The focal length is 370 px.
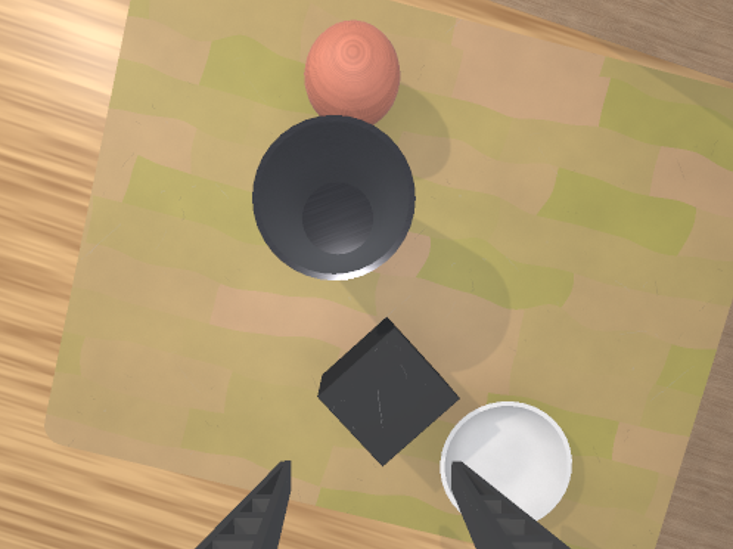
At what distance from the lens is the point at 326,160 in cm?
21.2

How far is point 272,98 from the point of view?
9.76 inches

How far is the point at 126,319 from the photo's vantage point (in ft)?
0.81

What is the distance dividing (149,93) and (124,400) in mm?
212

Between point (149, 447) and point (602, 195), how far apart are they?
1.186 feet

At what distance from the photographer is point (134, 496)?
251 millimetres

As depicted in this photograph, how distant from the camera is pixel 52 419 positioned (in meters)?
0.24

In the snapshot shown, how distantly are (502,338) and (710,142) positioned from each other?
19.2 cm

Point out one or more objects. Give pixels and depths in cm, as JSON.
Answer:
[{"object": "cup", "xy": [334, 197], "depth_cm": 24.8}, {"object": "bowl", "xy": [512, 455], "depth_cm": 26.0}, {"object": "ball", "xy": [353, 73], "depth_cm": 19.6}, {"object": "box", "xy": [385, 391], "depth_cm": 21.2}]

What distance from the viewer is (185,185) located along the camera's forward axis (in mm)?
246

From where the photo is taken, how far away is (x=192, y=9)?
24.3cm

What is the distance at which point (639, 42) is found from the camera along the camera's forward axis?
1.05 metres

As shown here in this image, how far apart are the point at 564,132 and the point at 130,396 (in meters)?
0.35

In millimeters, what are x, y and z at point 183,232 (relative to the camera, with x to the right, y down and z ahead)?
(-126, -29, 247)

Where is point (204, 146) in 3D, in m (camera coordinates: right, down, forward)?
(-0.111, -0.086, 0.246)
